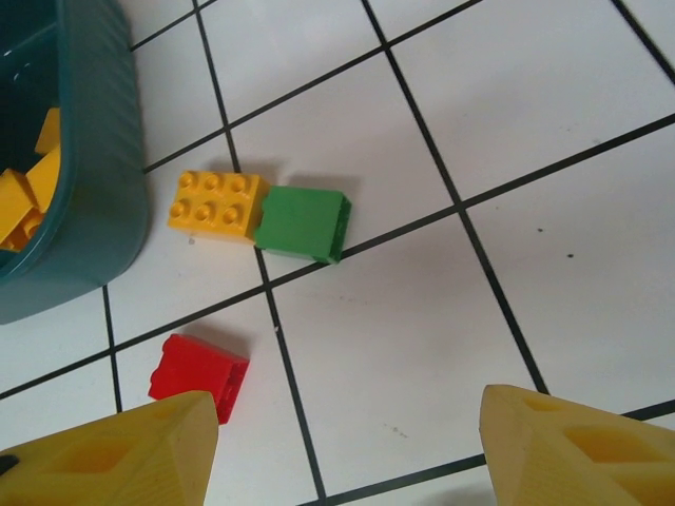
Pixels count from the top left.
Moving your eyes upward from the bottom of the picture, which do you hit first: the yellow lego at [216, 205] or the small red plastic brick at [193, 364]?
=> The small red plastic brick
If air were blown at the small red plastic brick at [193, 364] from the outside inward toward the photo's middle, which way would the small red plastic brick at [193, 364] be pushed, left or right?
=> Right
